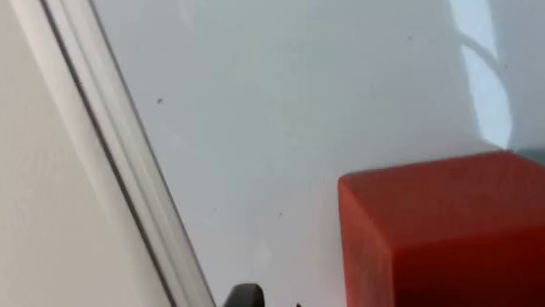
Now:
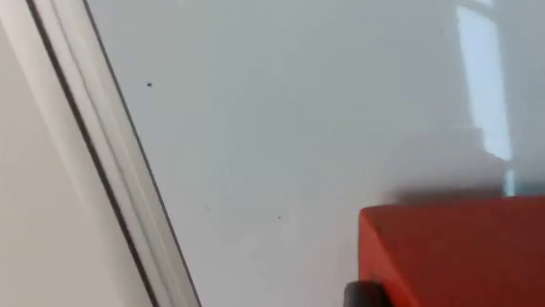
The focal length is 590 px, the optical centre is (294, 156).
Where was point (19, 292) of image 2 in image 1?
[50, 292]
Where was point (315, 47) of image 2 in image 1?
[305, 53]
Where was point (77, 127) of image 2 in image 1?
[94, 139]
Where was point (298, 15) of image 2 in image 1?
[287, 25]
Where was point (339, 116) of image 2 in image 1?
[330, 114]
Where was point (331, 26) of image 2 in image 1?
[318, 33]
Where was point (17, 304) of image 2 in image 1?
[49, 304]
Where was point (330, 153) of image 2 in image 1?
[325, 148]
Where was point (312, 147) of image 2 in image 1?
[308, 144]
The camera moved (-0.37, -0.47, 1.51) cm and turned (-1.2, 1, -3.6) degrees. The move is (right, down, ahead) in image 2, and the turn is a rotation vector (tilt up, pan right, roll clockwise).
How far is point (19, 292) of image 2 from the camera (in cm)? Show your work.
In image 1: (50, 292)
Lens distortion: small
Without the rotation = (50, 292) rotated by (1.2, -1, 3.6) degrees = (31, 264)
Disparity in y = 264 - 292 = -28 px
Pixels from centre = 264 - 156 = 108 px
Depth = (focal length * move down - pixels from centre * move ahead) / disparity = (590 * (-0.47) - 108 * 1.51) / (-28) = (-277.3 - 163.08) / (-28) = -440.38 / (-28) = 15.7 cm
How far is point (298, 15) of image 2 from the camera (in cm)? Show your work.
In image 1: (287, 25)
Lens distortion: small
Without the rotation = (287, 25) rotated by (1.2, -1, 3.6) degrees = (285, 11)
Disparity in x = 285 - 298 = -13 px
Pixels from centre = 285 - 294 = -9 px
Depth = (focal length * move right - pixels from centre * move ahead) / disparity = (590 * (-0.37) - (-9) * 1.51) / (-13) = (-218.3 - (-13.59)) / (-13) = -204.71 / (-13) = 15.7 cm
